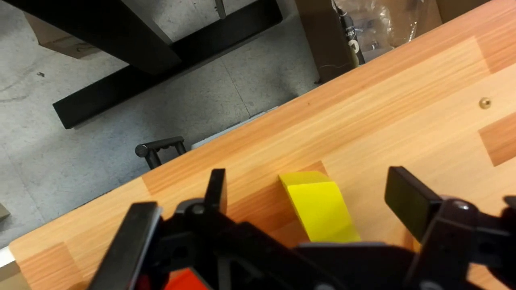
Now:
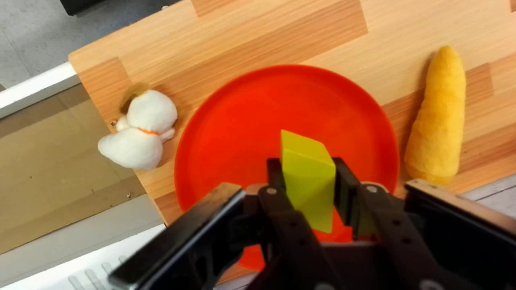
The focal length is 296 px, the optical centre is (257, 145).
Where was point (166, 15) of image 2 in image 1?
[116, 195]
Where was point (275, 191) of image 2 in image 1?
on the gripper
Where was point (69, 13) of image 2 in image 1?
[66, 127]
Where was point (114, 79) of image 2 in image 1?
[58, 266]
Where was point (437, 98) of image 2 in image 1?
hidden
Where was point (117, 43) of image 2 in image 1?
[63, 228]
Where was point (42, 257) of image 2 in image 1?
out of view
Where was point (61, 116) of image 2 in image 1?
[17, 277]
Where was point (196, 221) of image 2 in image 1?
on the gripper
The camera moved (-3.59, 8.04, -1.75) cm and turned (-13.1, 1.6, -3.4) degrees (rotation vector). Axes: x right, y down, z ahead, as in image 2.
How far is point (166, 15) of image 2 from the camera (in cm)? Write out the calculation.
In image 1: (116, 195)
Lens distortion: small
With the camera's turn undone = (116, 195) rotated by (13.1, -1.6, 3.4) degrees = (106, 118)
Parallax in y = 118 - 15 = 103 px
Pixels from centre = 118 - 145 = -27 px
Depth = (focal length * move down - pixels from centre * move ahead) / parallax = (296 * 8.04 - (-27) * (-1.75)) / 103 = (2379.84 - 47.25) / 103 = 2332.59 / 103 = 22.6 cm
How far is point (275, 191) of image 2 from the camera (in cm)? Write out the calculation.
In image 1: it moves with the camera, so can't triangulate
Depth ≈ 12.9 cm
